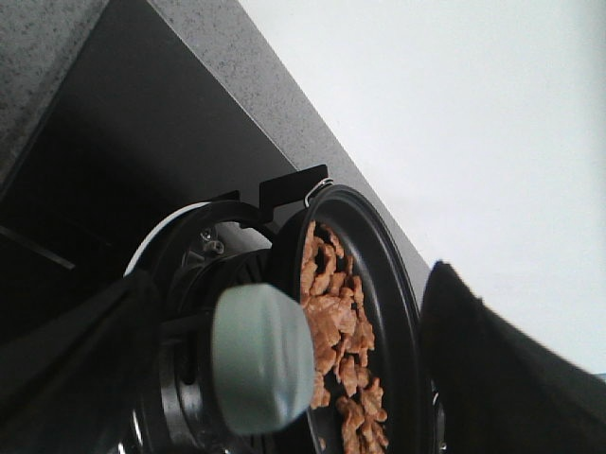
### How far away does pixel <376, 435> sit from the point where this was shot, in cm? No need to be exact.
About 24 cm

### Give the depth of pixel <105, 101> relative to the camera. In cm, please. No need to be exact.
About 24 cm

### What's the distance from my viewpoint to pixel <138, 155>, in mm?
About 246 mm

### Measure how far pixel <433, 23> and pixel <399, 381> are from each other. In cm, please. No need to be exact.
About 28 cm

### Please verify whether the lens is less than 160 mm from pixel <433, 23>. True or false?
False

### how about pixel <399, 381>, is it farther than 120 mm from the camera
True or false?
True

